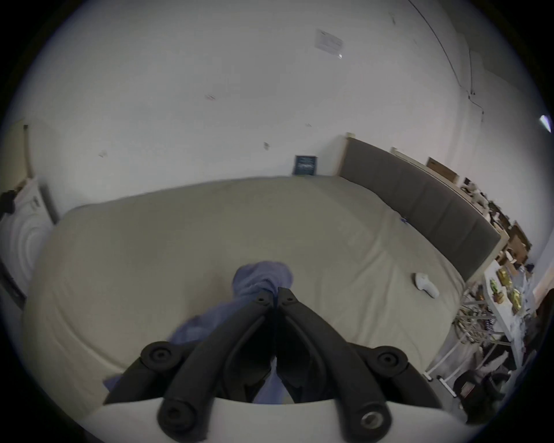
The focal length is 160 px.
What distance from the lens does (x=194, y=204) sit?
0.63m

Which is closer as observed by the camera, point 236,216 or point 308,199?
point 236,216

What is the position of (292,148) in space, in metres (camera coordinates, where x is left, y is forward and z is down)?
(-0.099, 0.983, -0.474)

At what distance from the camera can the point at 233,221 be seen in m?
0.57

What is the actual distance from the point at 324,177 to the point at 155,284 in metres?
1.13

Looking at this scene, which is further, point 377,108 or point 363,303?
point 377,108

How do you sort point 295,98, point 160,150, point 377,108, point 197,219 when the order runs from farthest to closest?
point 377,108 → point 295,98 → point 160,150 → point 197,219

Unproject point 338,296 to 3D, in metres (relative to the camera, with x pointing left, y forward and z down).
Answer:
(-0.159, 0.384, 0.194)

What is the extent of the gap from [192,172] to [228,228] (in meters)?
0.50

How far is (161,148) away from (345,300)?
39.89 inches

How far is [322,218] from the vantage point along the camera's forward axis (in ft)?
2.14

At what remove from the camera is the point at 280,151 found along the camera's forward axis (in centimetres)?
96.4

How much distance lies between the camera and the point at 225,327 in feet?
0.21

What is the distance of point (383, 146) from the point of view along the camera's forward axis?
127.6cm

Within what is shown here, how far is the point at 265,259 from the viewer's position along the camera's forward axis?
45.7cm

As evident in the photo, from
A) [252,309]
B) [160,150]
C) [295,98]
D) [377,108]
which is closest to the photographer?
[252,309]

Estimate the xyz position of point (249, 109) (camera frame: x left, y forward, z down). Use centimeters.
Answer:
(14.9, 73.1, -60.5)

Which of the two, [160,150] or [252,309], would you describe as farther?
[160,150]

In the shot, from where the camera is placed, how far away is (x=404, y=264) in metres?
0.48

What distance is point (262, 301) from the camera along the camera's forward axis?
91 millimetres

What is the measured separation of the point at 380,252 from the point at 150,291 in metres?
0.74

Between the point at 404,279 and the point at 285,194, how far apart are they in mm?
624

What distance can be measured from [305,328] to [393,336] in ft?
1.46
